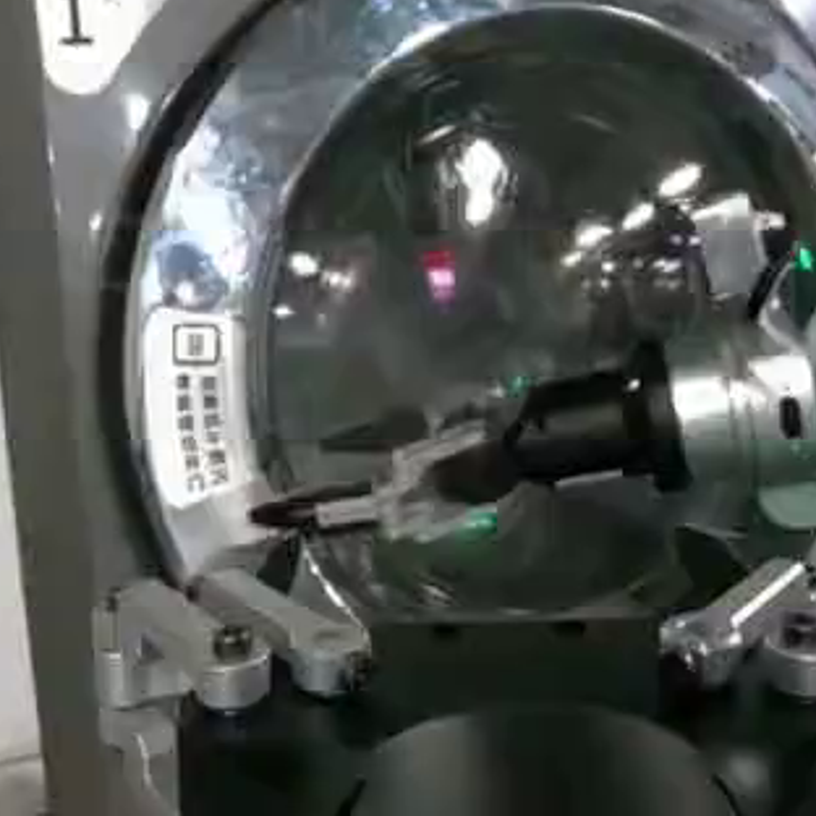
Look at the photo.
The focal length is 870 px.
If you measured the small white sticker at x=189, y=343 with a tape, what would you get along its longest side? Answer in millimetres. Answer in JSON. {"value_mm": 100}
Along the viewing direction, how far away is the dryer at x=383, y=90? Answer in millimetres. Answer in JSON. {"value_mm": 514}
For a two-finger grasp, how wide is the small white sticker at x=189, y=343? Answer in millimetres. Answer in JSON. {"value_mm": 51}
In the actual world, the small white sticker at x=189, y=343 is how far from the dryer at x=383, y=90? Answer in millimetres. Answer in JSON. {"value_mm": 188}
